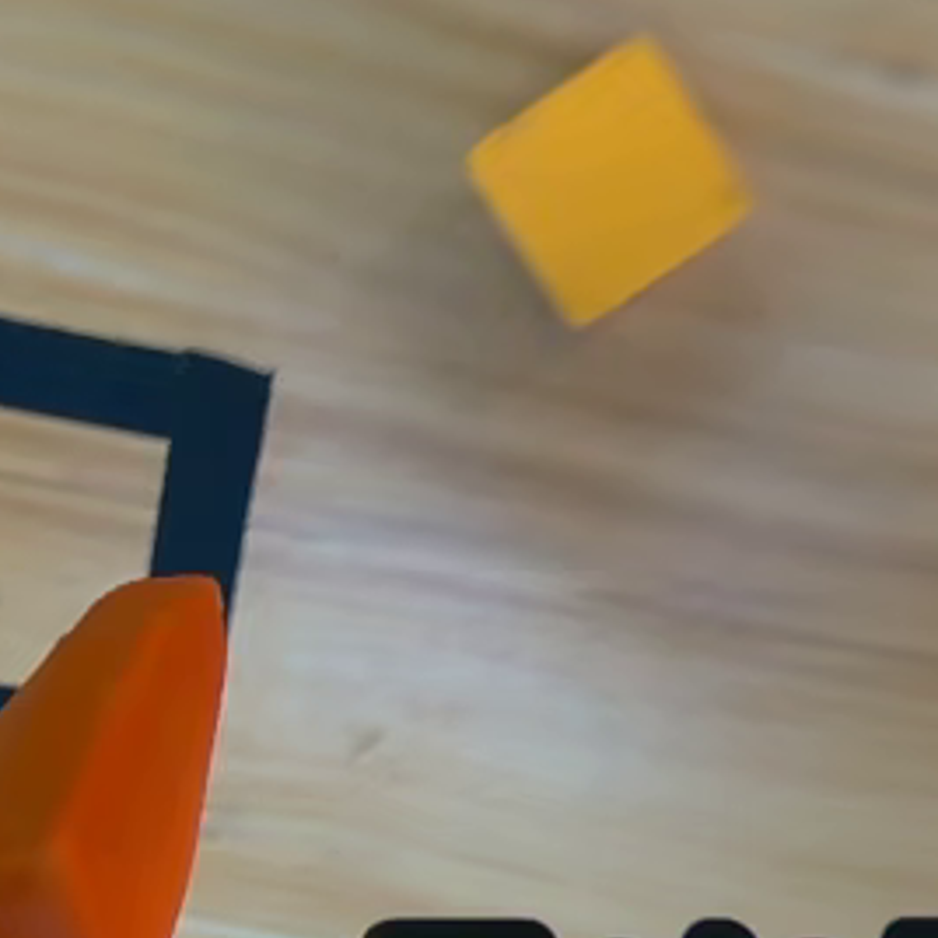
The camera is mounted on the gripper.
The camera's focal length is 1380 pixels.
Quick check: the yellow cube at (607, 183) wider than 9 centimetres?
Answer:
no
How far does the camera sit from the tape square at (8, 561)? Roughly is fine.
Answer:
30 centimetres
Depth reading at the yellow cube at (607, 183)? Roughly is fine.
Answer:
25 centimetres
